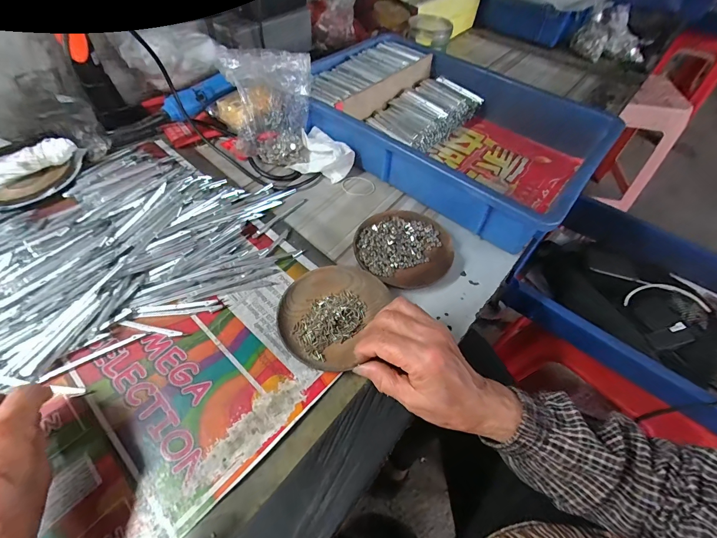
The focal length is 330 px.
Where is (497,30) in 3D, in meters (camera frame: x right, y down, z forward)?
(0.363, -0.624, 0.871)

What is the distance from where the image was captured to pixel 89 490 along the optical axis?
0.820 ft

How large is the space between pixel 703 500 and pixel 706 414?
260 millimetres

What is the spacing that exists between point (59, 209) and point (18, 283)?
0.384ft

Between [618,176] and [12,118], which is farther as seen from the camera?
[618,176]

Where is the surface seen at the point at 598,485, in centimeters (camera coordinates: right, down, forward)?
(18.8, 17.0, 26.1)

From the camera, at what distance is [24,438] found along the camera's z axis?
210 mm

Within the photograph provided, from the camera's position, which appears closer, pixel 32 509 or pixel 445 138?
pixel 32 509

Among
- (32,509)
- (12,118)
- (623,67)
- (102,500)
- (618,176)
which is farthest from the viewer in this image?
(618,176)

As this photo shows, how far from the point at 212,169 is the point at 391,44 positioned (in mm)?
400

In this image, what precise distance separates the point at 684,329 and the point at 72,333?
795 millimetres

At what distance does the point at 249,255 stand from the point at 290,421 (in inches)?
7.37

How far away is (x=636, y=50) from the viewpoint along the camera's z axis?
0.816 metres

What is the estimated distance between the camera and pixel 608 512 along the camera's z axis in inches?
10.79

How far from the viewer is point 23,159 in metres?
0.414

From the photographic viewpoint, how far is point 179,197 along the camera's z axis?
387 mm

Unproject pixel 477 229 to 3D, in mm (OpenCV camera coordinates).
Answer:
(151, -50, 423)

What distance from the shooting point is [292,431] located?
0.914 ft

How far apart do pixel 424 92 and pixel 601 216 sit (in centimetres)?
40.5

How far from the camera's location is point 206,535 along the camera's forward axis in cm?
23.6

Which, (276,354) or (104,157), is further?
(104,157)

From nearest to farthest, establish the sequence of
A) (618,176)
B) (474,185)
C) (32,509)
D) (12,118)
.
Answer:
(32,509) → (474,185) → (12,118) → (618,176)

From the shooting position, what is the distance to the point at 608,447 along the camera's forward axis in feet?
0.858
